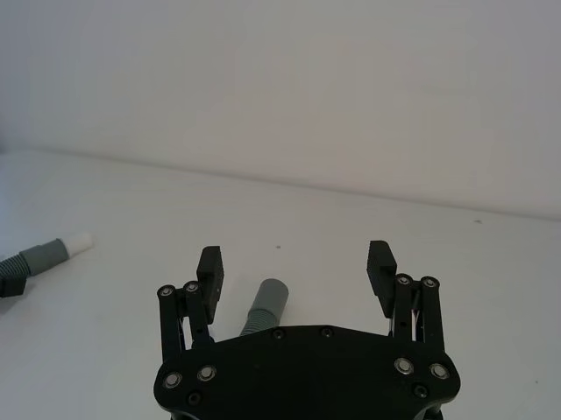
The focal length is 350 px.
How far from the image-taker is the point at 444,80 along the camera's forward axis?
1.614 ft

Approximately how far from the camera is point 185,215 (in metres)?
0.535

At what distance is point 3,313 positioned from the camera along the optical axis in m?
0.351

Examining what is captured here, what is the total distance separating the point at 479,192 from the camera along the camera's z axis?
564 mm

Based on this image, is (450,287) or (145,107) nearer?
(450,287)

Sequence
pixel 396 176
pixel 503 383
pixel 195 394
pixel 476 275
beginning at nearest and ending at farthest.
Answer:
pixel 195 394, pixel 503 383, pixel 476 275, pixel 396 176

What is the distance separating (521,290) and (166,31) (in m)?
0.646

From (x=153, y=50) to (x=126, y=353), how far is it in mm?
504

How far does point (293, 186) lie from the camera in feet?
2.053

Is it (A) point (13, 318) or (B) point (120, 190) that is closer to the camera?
(A) point (13, 318)

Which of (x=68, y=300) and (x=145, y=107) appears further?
(x=145, y=107)

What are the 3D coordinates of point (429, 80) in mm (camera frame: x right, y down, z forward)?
(215, -188, 497)

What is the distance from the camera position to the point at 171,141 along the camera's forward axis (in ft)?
2.234

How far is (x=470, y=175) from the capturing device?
0.553 metres

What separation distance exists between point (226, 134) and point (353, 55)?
0.860 ft

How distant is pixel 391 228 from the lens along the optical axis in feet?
1.693

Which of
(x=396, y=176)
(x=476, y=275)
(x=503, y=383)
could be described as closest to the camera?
(x=503, y=383)

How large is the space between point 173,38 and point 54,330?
18.76 inches

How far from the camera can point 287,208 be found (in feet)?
1.846

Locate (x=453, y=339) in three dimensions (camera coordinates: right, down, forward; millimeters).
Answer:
(172, 131, 343)

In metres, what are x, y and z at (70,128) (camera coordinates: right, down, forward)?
(-0.453, -0.175, 0.730)

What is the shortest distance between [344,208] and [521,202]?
28.9 cm

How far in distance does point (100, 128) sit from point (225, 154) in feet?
0.921
